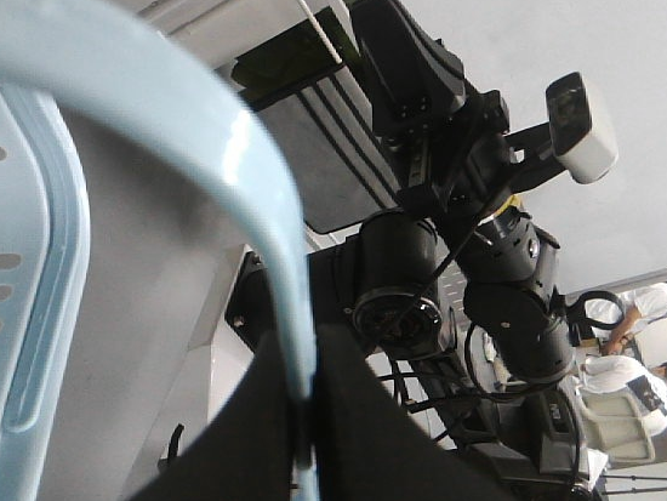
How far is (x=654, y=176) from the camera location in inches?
48.61

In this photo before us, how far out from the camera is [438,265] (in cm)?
42.5

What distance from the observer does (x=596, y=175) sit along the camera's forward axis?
1.066ft

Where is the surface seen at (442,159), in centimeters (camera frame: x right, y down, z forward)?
(6.5, -5.4, 35.7)

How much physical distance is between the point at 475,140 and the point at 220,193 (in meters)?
0.30

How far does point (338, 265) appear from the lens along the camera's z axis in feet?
1.42

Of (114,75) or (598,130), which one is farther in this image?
(598,130)

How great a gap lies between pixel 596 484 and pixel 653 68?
84.7cm

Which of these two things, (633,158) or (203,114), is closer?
(203,114)

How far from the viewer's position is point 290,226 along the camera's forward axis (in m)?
0.09

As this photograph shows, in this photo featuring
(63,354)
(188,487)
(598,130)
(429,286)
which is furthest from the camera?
(429,286)

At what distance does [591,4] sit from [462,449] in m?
0.78

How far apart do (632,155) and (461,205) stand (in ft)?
3.21

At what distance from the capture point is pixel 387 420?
0.279 ft

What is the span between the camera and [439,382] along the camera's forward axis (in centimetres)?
50.4

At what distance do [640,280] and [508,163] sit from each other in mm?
1223

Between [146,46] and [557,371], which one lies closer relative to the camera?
[146,46]

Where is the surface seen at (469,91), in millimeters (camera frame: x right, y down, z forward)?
(82, -95, 359)

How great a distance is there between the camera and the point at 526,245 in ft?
1.35

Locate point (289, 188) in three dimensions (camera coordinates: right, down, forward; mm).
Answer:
(-7, -10, 93)

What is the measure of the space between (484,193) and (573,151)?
68 millimetres

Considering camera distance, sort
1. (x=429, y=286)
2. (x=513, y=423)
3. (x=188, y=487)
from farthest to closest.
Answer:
(x=513, y=423) > (x=429, y=286) > (x=188, y=487)

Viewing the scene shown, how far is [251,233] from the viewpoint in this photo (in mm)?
83
